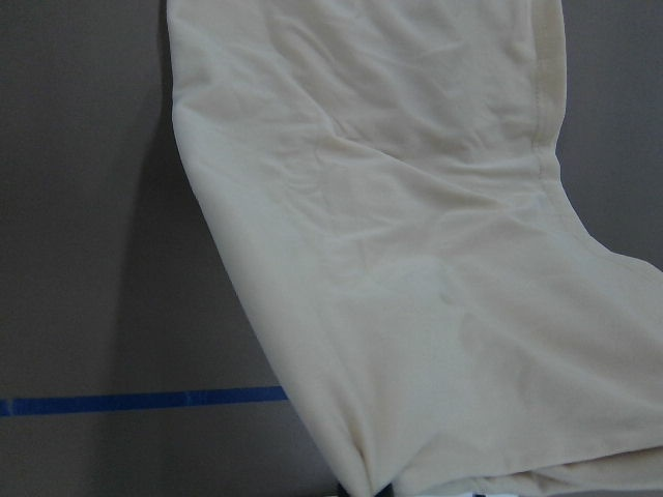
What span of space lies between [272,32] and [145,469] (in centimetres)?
28.2

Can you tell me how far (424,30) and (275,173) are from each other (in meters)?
0.150

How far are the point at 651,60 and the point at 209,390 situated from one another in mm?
457

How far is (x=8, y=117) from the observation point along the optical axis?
0.260m

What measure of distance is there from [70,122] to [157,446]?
0.199 m

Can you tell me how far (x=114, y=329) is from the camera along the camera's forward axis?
0.288 m

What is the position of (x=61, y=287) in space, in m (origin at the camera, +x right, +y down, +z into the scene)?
(-0.155, 0.021, 0.277)

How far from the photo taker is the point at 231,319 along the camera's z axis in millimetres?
310

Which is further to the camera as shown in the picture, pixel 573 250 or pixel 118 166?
pixel 573 250

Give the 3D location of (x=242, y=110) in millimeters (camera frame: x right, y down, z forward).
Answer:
(-55, -87, 297)

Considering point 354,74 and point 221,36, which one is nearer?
point 221,36

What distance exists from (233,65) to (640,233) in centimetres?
37.8

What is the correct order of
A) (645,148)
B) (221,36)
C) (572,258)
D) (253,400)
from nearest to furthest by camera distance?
1. (221,36)
2. (253,400)
3. (572,258)
4. (645,148)

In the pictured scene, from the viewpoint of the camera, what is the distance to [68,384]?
11.11 inches

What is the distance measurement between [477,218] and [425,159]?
0.194ft

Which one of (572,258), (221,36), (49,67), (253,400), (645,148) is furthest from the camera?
(645,148)

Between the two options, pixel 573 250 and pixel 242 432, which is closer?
pixel 242 432

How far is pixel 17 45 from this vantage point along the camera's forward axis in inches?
10.17

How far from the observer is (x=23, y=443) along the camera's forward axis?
0.888 ft

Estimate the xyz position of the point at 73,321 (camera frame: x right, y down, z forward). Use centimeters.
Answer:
(-15.1, 4.1, 28.0)

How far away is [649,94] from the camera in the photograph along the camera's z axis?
0.424 m

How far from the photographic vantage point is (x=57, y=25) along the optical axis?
0.866 ft

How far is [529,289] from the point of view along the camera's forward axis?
1.135 feet
